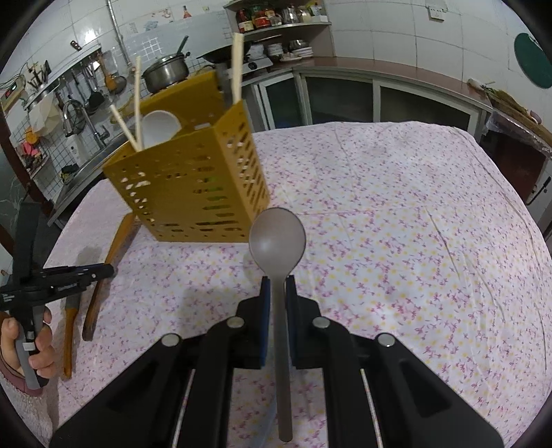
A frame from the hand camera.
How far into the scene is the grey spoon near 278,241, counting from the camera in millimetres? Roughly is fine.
126 millimeters
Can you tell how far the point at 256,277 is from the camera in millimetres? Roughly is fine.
194 millimeters
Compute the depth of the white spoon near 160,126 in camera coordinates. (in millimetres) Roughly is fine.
198 millimeters
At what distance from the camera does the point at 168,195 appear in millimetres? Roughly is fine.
187 millimeters
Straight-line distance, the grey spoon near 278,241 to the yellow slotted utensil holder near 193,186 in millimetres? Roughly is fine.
99 millimeters
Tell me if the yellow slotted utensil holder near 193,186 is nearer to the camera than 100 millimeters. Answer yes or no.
no
